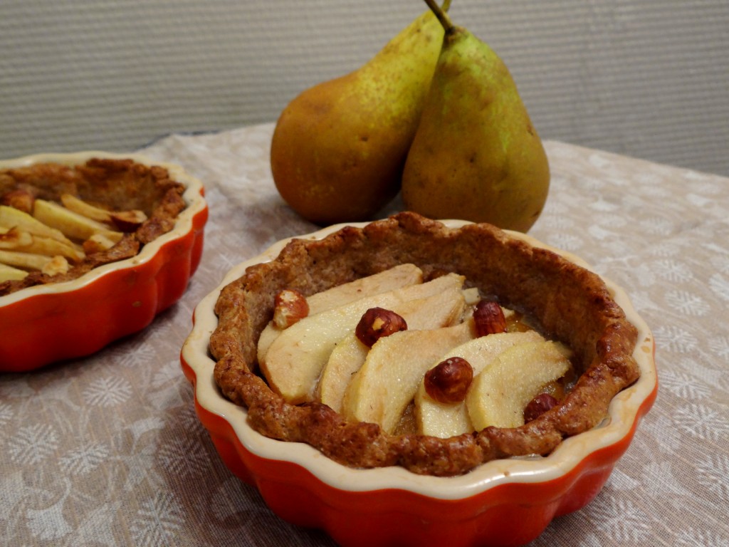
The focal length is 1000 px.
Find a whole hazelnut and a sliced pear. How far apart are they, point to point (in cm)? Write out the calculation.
Whole hazelnut: pixel (378, 325), depth ≈ 24.6 cm
Sliced pear: pixel (324, 335), depth ≈ 25.2 cm
Offset in the image plane ≈ 1.4 cm
Depth offset = 25.2 − 24.6 = 0.6 cm
Straight-line distance = √(offset in the image plane² + depth offset²) = √(1.4² + 0.6²) = 1.5 cm
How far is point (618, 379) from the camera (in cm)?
22.8
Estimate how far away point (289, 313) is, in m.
0.26
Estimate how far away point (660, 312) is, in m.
0.31
